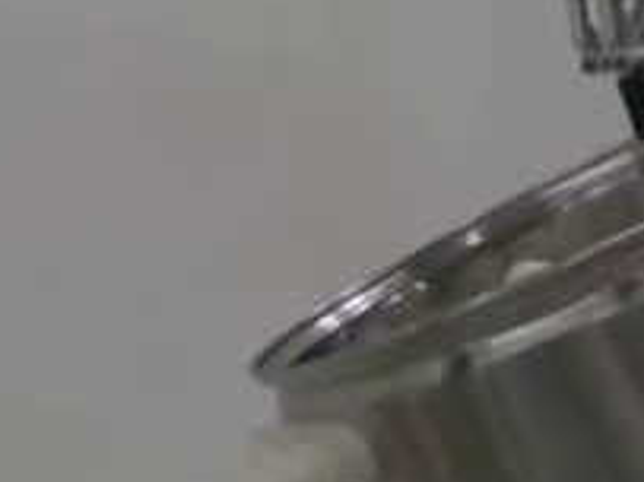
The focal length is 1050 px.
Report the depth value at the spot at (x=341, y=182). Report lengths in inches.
approximately 28.3 inches
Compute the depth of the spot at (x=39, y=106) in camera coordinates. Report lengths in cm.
approximately 65.0 centimetres
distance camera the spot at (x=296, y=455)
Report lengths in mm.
approximately 346 millimetres
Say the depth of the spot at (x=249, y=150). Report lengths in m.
approximately 0.699 metres
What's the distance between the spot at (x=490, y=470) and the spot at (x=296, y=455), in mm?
approximately 67 millimetres
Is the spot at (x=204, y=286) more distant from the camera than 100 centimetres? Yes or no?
no
